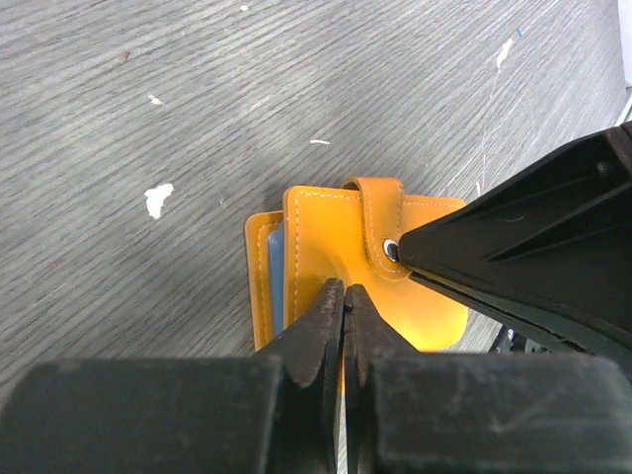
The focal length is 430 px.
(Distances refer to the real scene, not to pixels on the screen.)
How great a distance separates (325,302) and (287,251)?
2.5 centimetres

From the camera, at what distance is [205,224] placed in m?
0.133

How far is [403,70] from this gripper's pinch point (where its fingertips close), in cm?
10.9

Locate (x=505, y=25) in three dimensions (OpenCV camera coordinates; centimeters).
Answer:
(11.7, -13.1, 25.5)

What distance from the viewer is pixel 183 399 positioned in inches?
1.30

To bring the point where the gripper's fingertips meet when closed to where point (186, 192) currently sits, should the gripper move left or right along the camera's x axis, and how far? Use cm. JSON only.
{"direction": "left", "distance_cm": 4.7}

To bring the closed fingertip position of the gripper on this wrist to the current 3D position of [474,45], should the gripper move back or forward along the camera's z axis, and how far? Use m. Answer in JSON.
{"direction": "forward", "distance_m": 0.084}

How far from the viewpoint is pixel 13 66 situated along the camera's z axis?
0.331 ft

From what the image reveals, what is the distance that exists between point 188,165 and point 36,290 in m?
0.050

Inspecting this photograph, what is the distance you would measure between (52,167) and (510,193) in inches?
5.23

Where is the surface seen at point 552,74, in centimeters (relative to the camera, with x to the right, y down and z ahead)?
(18.0, -12.4, 31.1)

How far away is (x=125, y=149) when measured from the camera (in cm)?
11.7

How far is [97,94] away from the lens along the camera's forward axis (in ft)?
0.368

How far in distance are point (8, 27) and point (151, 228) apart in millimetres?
55

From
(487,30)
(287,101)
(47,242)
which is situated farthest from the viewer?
(487,30)

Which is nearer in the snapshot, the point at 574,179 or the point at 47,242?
the point at 47,242

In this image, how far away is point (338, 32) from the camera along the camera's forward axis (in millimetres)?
165

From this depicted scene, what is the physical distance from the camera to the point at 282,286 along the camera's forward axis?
0.459ft

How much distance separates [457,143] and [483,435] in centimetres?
21.7

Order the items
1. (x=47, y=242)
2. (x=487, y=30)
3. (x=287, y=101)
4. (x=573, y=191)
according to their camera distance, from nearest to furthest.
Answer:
(x=47, y=242)
(x=573, y=191)
(x=287, y=101)
(x=487, y=30)

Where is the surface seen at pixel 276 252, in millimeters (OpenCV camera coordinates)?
(-12, 5, 140)

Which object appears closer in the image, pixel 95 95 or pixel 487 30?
pixel 95 95

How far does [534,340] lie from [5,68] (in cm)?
15.9

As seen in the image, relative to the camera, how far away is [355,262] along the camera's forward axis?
15.5cm

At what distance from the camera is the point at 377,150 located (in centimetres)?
18.4

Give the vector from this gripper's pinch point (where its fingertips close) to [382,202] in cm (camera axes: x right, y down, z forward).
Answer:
(1.7, -3.2, 1.2)

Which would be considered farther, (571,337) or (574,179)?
(574,179)
